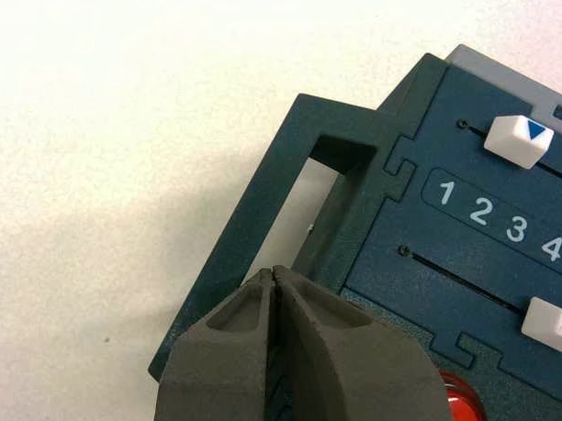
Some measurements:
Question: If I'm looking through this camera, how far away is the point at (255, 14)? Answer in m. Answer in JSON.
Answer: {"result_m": 0.249}

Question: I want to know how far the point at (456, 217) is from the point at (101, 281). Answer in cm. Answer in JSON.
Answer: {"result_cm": 17.9}

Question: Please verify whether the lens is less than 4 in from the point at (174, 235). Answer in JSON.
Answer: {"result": false}

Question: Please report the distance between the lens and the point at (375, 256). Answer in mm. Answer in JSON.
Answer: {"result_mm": 145}

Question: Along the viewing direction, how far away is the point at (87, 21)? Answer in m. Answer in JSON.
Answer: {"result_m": 0.234}

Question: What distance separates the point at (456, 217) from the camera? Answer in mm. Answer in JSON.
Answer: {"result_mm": 152}

